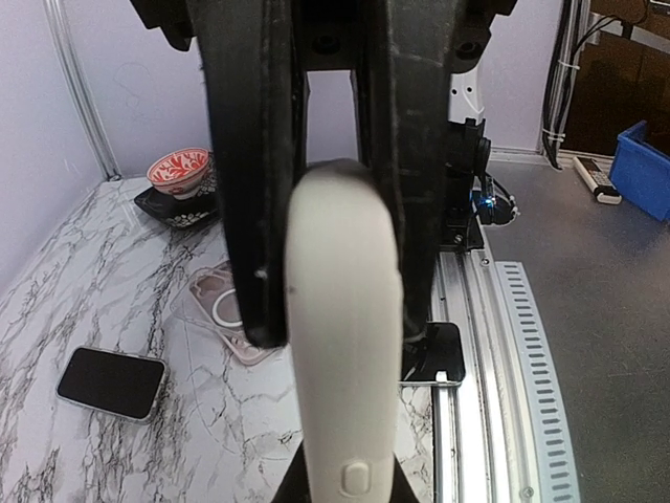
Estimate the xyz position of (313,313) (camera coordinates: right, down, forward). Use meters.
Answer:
(-0.003, 0.006, 0.040)

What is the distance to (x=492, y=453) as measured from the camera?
256mm

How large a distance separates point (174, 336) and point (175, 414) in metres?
0.099

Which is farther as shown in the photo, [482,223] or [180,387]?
[482,223]

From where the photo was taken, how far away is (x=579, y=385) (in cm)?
28.8

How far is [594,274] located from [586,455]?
25.0 cm

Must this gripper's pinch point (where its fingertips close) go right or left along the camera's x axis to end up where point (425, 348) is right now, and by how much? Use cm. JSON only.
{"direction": "right", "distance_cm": 8.1}

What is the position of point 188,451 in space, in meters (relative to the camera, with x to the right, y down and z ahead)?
(-0.141, 0.177, 0.273)

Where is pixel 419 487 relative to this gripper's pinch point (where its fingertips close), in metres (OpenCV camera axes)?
(0.062, 0.133, 0.149)

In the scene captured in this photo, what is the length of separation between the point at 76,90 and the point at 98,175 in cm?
22.0

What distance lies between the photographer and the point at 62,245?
529mm

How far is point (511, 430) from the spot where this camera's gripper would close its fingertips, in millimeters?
253

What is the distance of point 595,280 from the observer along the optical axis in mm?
383

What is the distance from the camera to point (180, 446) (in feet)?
0.904

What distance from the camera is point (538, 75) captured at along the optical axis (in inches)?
21.14

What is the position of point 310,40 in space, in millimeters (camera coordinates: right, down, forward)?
(-8, -58, 81)

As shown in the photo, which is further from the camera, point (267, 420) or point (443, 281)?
point (443, 281)

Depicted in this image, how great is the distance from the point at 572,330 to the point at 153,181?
2.055ft

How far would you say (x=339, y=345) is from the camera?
1.60 inches

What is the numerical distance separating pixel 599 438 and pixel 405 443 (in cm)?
19.2

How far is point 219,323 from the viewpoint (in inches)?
14.86

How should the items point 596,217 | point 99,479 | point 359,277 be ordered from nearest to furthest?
1. point 359,277
2. point 99,479
3. point 596,217

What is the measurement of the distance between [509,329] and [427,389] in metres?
0.117

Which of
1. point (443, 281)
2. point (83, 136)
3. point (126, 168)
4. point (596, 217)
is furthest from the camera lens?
point (126, 168)

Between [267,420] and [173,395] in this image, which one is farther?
[173,395]

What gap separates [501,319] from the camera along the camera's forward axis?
35.8 centimetres

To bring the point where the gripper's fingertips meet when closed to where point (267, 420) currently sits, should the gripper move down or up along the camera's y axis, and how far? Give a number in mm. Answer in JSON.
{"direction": "down", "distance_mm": 94}
